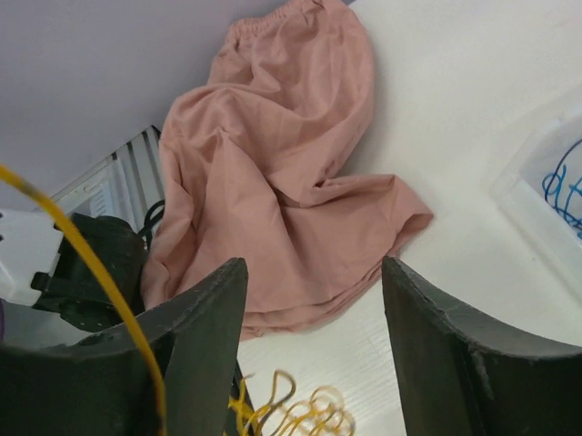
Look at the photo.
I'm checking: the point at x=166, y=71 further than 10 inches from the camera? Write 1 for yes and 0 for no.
1
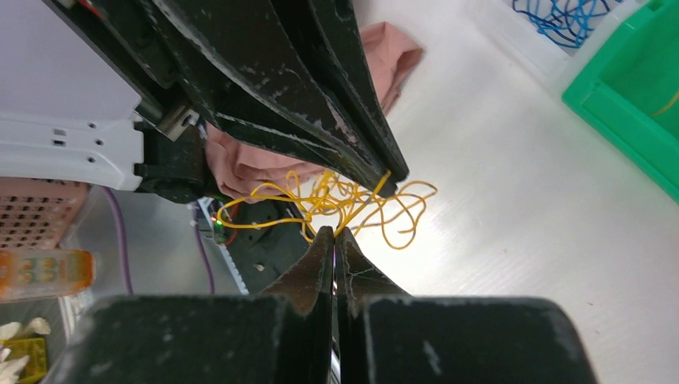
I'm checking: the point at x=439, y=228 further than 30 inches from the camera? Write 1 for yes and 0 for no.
0
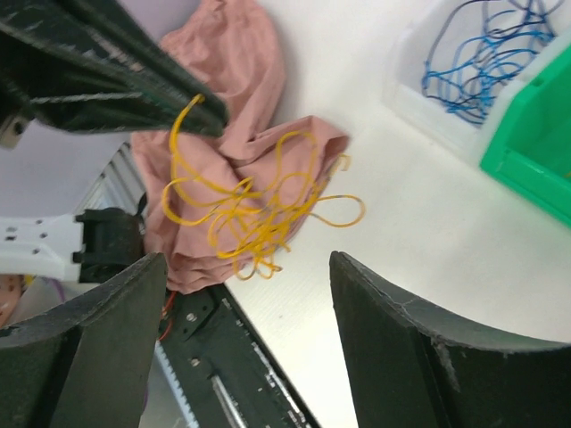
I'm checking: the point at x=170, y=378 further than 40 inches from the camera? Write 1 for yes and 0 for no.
0
